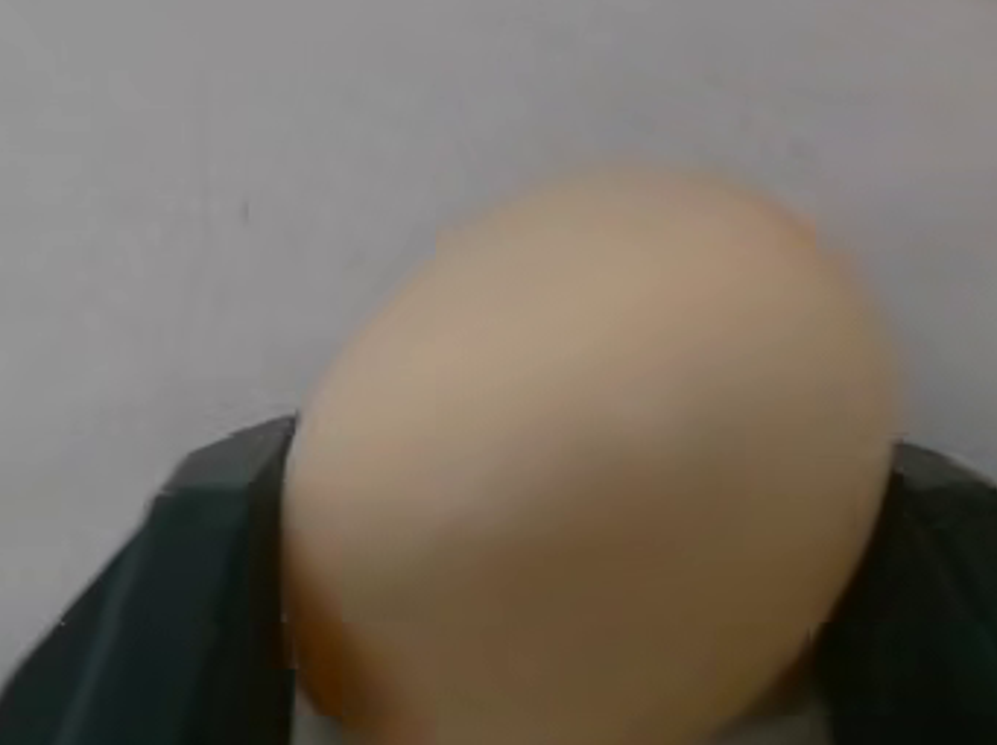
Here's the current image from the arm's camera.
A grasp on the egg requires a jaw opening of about 2.0 in.
